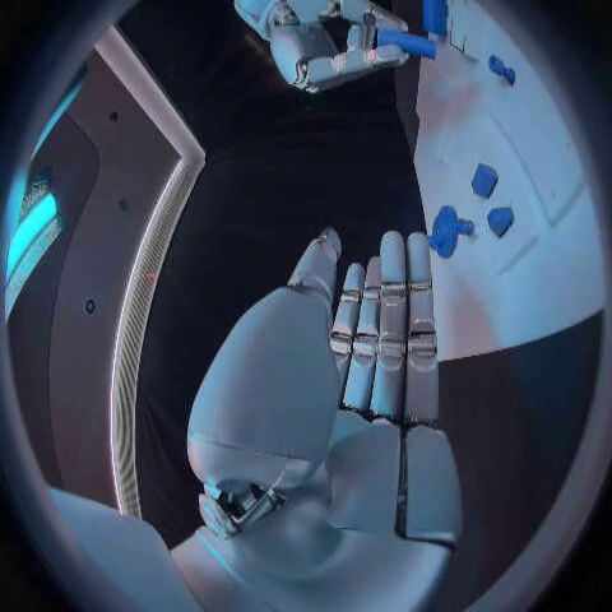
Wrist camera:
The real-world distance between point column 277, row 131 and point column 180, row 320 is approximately 135 cm.
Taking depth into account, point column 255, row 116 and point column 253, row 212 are 92 cm apart.
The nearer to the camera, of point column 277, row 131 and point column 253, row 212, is point column 253, row 212.
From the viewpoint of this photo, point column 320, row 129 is 101 cm away.
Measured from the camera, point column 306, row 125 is 106 cm away.
